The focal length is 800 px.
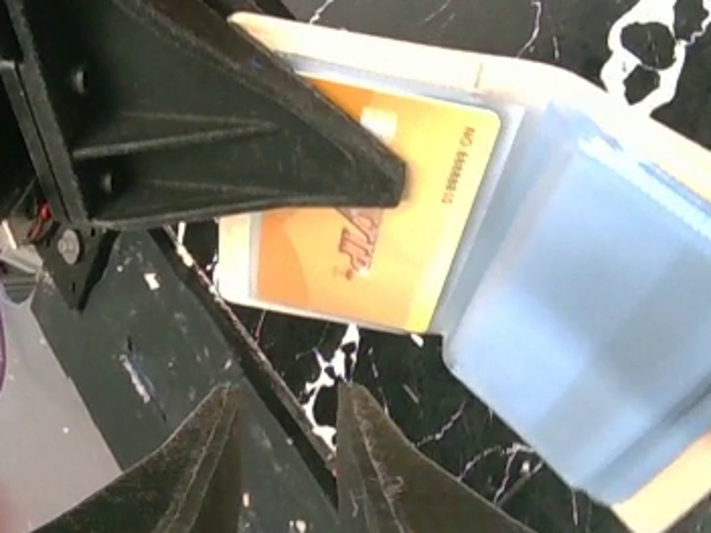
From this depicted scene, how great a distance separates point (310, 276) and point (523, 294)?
0.061m

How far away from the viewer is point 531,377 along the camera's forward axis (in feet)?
0.706

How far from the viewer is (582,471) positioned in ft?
0.712

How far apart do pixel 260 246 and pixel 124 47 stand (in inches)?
2.98

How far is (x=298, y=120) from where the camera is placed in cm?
18.1

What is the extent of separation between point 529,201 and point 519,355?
0.148ft

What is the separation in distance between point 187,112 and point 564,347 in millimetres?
109

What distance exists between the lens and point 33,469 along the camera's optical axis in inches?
19.98

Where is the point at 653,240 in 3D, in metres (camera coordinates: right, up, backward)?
(0.063, 0.005, -0.174)

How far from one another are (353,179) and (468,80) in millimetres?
35

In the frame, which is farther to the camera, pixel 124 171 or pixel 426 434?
pixel 426 434

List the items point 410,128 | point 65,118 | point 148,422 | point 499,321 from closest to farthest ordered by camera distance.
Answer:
point 65,118
point 410,128
point 499,321
point 148,422

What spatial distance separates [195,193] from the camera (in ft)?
0.646

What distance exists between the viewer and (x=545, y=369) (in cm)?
21.0

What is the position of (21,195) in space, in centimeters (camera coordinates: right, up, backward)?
(-7.9, 1.7, -18.4)

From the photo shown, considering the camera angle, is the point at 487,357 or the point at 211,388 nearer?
the point at 487,357

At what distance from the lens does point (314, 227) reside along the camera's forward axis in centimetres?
21.9

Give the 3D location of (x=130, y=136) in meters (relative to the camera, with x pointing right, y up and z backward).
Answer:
(-0.051, 0.030, -0.179)

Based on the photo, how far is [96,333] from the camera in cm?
43.9

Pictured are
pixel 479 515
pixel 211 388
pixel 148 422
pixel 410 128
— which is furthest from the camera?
pixel 148 422

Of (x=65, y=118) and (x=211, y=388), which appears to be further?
(x=211, y=388)

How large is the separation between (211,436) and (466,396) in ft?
0.539

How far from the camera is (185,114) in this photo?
18.1 cm
